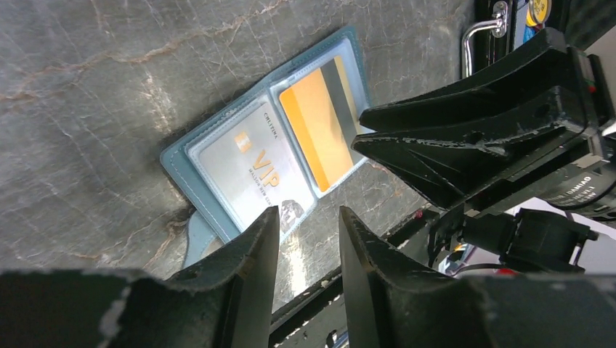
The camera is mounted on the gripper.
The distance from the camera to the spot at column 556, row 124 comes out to 13.8 centimetres.
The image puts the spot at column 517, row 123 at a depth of 15.4 centimetres.
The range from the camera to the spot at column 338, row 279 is 31.1 centimetres.
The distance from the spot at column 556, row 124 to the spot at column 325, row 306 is 24.2 centimetres.
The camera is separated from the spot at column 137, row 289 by 3.4 centimetres.
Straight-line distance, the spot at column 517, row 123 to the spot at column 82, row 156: 20.5 centimetres.
